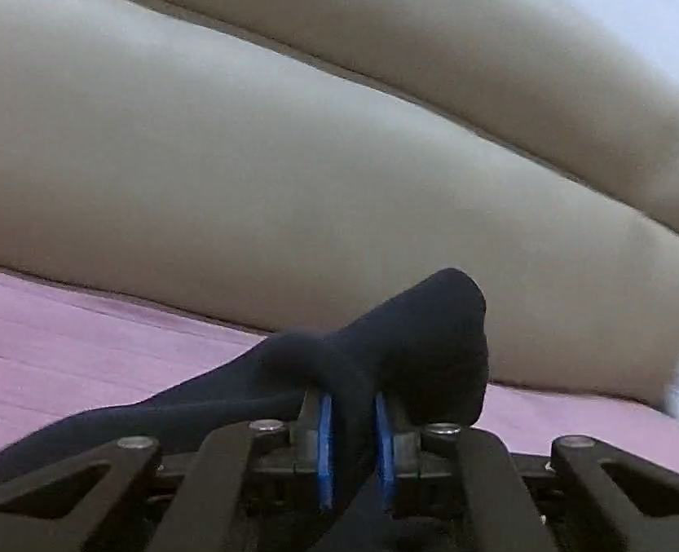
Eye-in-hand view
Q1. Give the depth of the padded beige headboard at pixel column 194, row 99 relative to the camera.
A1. about 66.1 cm

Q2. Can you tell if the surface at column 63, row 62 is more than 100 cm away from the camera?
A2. no

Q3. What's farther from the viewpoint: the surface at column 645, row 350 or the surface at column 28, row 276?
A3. the surface at column 645, row 350

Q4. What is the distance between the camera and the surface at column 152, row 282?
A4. about 69.8 cm

